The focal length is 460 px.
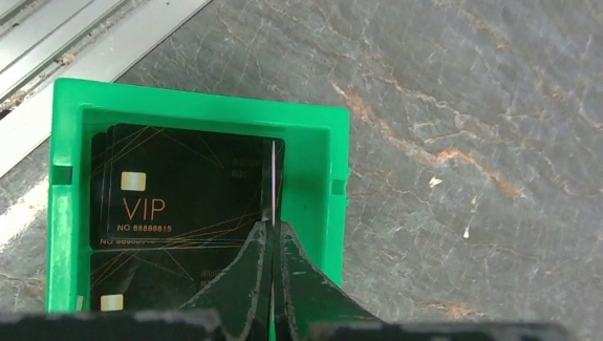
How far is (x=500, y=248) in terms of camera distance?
0.347 meters

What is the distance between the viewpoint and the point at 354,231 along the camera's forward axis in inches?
11.63

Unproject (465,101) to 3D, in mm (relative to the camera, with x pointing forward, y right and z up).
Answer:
(331, 116, 49)

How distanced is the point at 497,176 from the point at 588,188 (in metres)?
0.101

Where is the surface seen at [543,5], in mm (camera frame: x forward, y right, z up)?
(362, 188, 128)

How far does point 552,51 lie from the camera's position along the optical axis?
366mm

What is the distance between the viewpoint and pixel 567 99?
1.227 ft

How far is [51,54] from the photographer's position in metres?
0.237

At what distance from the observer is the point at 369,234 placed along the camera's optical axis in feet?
0.984

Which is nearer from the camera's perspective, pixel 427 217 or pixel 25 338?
pixel 25 338

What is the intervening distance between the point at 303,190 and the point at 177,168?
0.201ft

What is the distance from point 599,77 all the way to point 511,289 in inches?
7.63

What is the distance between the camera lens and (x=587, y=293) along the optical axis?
1.267 ft

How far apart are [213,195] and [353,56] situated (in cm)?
13.6

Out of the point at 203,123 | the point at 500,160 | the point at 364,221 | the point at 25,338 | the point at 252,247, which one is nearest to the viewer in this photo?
the point at 25,338

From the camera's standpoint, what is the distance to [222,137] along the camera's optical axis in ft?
0.732

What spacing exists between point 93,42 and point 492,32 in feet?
0.898

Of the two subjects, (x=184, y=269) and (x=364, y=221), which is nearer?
(x=184, y=269)

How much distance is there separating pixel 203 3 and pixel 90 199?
12.8 centimetres

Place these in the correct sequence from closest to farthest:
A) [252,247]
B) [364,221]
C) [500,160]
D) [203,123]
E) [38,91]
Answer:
1. [252,247]
2. [203,123]
3. [38,91]
4. [364,221]
5. [500,160]

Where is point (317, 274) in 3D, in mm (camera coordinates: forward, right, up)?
(100, 3, -23)

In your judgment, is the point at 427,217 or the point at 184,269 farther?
the point at 427,217

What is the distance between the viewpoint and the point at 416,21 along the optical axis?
12.36 inches
